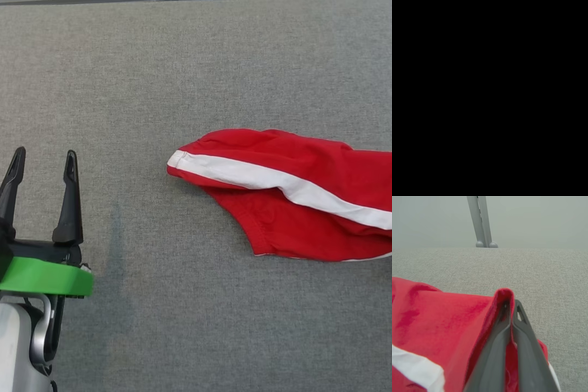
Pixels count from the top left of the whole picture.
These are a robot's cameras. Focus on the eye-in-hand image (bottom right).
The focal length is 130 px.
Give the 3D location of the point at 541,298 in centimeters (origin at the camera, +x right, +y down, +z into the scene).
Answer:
(7.8, 0.7, 19.5)

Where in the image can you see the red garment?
(422, 324)

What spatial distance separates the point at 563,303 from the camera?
18.3cm

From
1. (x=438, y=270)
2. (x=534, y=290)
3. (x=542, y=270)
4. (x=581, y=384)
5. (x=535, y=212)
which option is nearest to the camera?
(x=581, y=384)

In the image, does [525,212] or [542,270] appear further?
[525,212]

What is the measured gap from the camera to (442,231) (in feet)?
2.18

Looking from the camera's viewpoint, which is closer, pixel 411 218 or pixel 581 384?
pixel 581 384

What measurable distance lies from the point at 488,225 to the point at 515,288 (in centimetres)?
46.6

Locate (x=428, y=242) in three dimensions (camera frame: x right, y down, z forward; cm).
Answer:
(-31.1, -26.3, 73.2)

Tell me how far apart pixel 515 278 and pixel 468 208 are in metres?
0.48

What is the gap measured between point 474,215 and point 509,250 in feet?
1.18

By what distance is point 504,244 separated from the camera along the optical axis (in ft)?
2.04

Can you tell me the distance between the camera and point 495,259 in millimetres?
295

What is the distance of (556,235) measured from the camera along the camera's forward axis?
53.0 cm

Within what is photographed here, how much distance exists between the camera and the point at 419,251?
1.246ft

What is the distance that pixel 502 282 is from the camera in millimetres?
232

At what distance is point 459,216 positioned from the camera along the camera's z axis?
0.60 metres

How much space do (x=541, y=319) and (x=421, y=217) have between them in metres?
0.71
